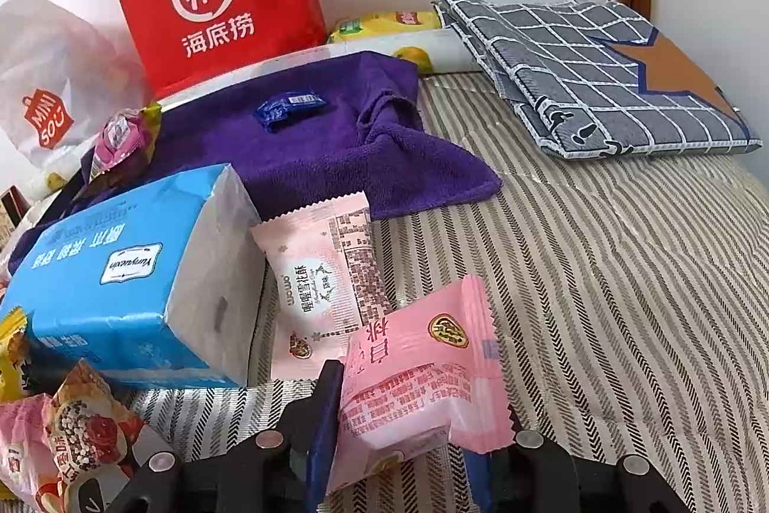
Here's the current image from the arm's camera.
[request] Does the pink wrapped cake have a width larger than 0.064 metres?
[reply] no
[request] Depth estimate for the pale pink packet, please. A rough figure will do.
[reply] The distance between the camera and the pale pink packet comes out to 0.14 metres.
